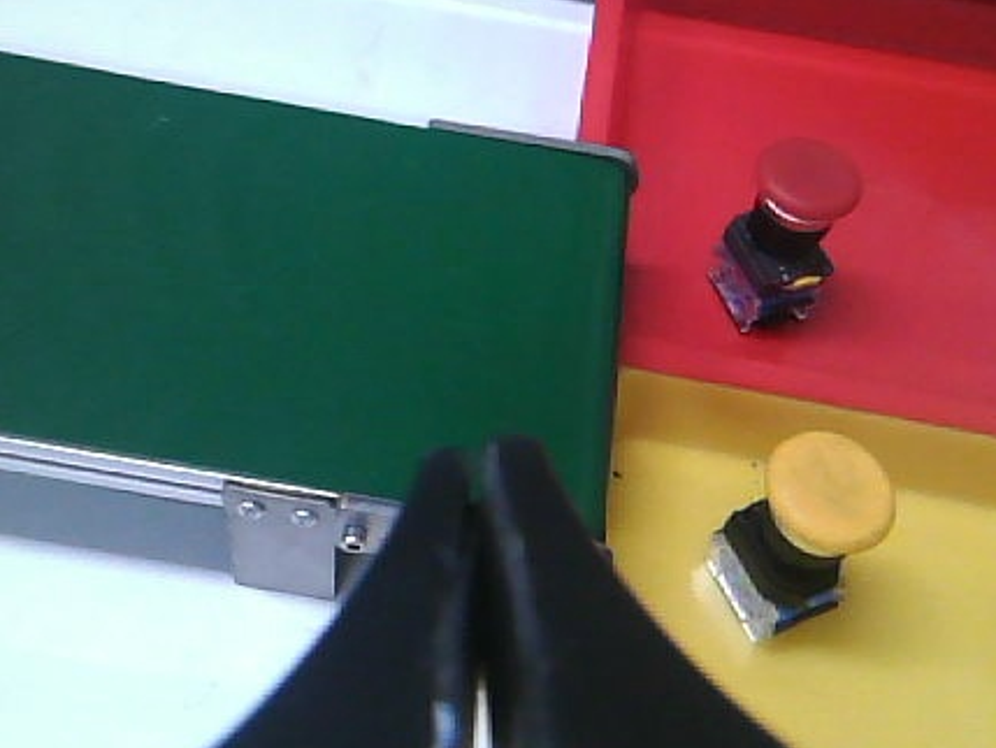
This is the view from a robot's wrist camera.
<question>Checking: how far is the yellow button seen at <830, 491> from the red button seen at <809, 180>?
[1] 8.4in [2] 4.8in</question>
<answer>[2] 4.8in</answer>
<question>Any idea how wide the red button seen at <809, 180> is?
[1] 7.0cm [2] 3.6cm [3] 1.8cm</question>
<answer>[2] 3.6cm</answer>
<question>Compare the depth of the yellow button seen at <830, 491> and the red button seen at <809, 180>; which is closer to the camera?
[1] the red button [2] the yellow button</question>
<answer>[2] the yellow button</answer>
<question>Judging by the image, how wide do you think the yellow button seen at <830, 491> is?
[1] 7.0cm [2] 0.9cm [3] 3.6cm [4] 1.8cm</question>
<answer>[3] 3.6cm</answer>
